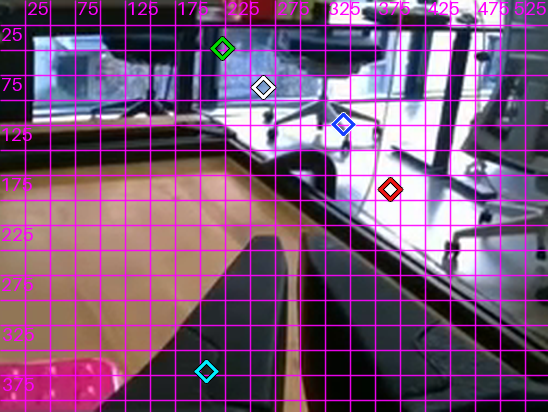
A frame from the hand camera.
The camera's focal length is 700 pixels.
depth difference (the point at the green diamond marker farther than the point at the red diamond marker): 0.49 meters.
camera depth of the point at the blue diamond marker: 3.67 meters.
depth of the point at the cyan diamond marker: 0.07 meters.
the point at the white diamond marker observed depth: 3.82 meters.
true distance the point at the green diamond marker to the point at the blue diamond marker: 0.74 meters.
